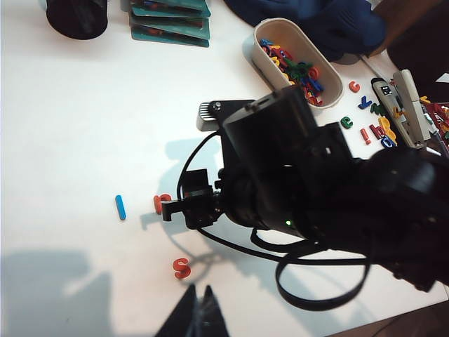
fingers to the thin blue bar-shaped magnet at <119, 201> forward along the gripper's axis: 26.3 cm.
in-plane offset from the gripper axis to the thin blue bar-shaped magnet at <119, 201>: Left by 13.2 cm / down by 14.9 cm.
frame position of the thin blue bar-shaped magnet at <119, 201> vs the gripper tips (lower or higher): Higher.
